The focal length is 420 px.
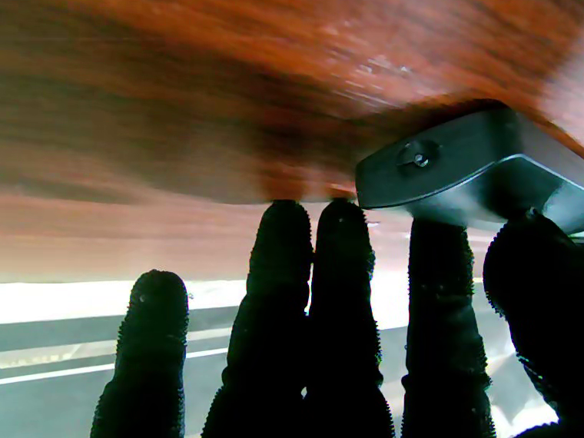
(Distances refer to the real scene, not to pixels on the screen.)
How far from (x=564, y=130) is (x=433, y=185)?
0.033m

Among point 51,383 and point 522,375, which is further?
point 522,375

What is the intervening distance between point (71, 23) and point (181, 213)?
10.3cm

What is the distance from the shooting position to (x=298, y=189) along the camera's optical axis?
112 mm

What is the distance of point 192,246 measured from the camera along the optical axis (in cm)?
23.0

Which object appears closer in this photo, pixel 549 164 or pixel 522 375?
pixel 549 164

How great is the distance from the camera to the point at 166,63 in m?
0.060

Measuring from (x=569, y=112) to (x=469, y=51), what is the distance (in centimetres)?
3.1

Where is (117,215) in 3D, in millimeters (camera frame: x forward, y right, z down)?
(154, -60, -1)

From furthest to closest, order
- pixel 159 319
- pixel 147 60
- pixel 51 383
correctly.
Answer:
pixel 51 383 → pixel 159 319 → pixel 147 60

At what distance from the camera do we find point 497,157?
0.208 ft

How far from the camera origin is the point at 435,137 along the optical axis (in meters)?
0.069

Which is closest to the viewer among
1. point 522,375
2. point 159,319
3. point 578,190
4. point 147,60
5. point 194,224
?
point 147,60

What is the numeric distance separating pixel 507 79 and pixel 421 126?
0.016 meters

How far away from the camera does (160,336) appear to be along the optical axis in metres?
0.121

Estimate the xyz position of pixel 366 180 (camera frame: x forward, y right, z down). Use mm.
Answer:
(85, 16, -8)

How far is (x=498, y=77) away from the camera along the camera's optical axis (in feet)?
0.211

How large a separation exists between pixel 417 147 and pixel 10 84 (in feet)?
0.211

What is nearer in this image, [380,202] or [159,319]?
[380,202]

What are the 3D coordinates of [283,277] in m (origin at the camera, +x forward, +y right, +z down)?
(0.104, -0.002, 0.014)

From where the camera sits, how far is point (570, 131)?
0.078 metres

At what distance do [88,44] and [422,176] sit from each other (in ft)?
0.176

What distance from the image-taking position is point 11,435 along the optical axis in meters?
0.401
